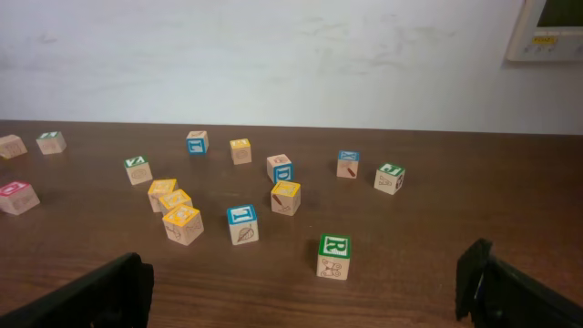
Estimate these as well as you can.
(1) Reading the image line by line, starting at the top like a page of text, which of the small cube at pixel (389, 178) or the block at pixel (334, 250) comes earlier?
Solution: The small cube
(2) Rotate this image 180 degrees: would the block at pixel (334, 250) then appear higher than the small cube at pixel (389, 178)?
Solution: Yes
